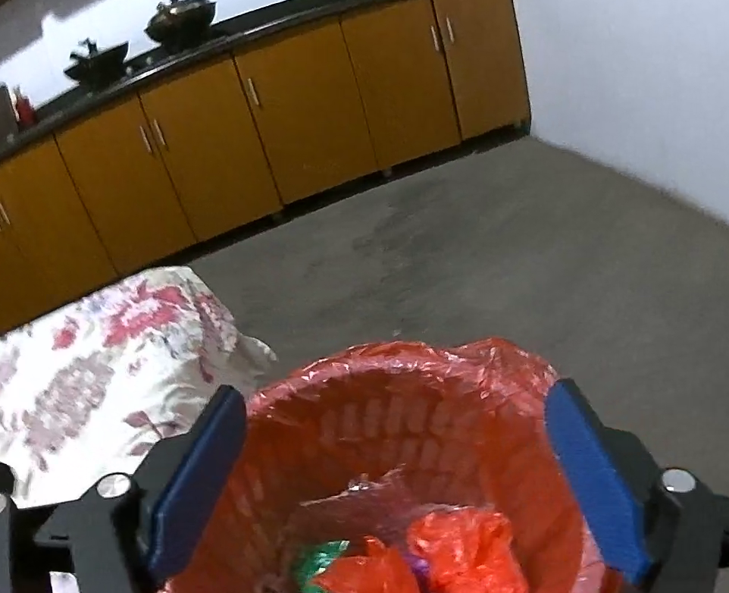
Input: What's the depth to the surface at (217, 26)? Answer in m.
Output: Somewhere near 1.84 m.
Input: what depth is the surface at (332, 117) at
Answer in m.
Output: The depth is 1.71 m.
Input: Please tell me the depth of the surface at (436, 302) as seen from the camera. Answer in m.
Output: Depth: 1.23 m.
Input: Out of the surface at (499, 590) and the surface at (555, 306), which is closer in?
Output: That's the surface at (499, 590).
